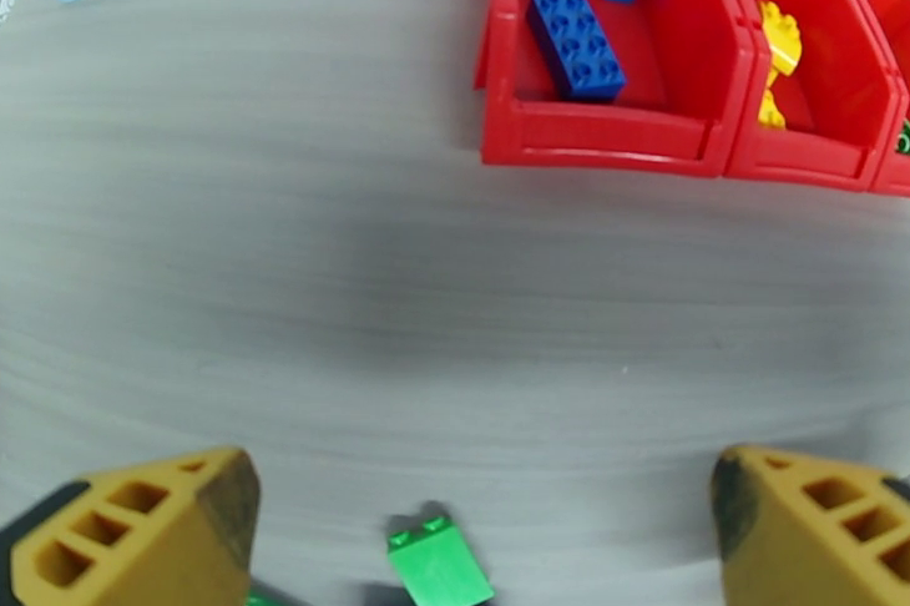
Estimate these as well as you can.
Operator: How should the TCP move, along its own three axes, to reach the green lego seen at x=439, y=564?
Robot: Left by 0.6 inches / down by 4.6 inches / forward by 1.6 inches
